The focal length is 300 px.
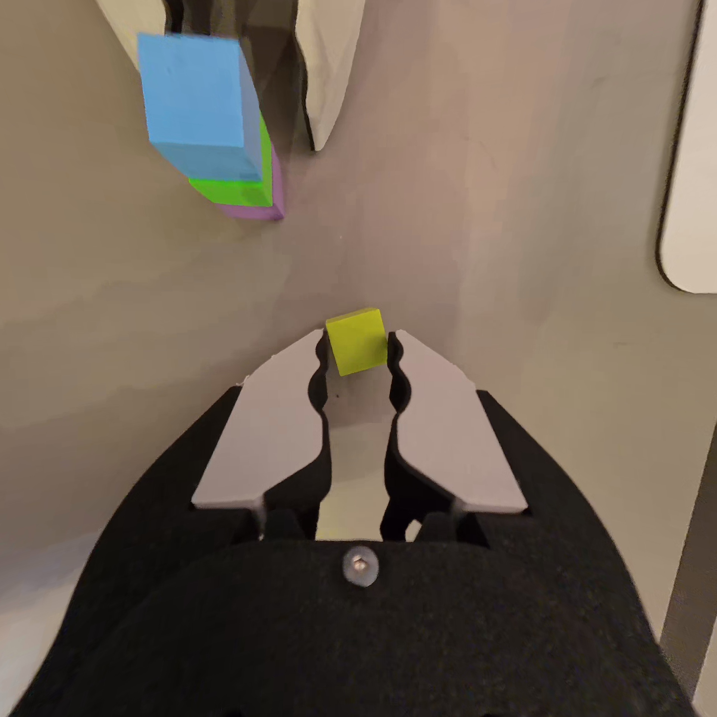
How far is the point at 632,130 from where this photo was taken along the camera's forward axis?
16.6 cm

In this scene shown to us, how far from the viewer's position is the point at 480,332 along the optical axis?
180 millimetres

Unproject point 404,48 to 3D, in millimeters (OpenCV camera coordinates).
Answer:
(23, -152, 148)

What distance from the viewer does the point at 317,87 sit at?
4.79 inches

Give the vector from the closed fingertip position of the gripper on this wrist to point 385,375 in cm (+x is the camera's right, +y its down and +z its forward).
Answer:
(1.6, 2.0, 3.6)

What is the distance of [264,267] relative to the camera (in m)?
0.161

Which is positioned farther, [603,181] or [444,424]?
[603,181]

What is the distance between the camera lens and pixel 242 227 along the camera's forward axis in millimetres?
156

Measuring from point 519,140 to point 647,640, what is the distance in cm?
20.2

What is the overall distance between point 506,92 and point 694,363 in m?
0.206

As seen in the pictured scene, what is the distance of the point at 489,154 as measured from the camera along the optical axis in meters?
0.161

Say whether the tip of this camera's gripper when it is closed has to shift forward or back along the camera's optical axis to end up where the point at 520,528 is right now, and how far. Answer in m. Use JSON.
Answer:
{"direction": "back", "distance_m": 0.084}

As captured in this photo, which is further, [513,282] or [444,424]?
[513,282]

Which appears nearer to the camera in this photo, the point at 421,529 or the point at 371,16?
the point at 421,529

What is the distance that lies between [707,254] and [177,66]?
0.277m

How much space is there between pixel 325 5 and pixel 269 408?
0.137 metres

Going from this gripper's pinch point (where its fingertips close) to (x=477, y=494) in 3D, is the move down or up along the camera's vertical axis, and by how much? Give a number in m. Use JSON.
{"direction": "down", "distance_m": 0.039}

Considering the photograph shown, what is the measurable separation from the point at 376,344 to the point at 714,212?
0.218 m

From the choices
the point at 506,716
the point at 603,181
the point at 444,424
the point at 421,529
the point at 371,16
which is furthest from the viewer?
the point at 603,181

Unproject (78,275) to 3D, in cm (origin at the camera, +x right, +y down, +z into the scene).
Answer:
(-14.2, -4.2, 15.2)

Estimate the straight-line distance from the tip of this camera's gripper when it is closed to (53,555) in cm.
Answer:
22.3

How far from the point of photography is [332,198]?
0.518 ft

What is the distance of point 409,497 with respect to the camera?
2.81 inches

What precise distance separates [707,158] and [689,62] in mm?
51

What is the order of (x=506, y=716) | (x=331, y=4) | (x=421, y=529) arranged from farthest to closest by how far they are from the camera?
(x=331, y=4) → (x=421, y=529) → (x=506, y=716)

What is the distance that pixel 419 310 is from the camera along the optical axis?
0.570 ft

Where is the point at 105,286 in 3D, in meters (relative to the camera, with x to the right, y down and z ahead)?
(-0.130, -0.037, 0.154)
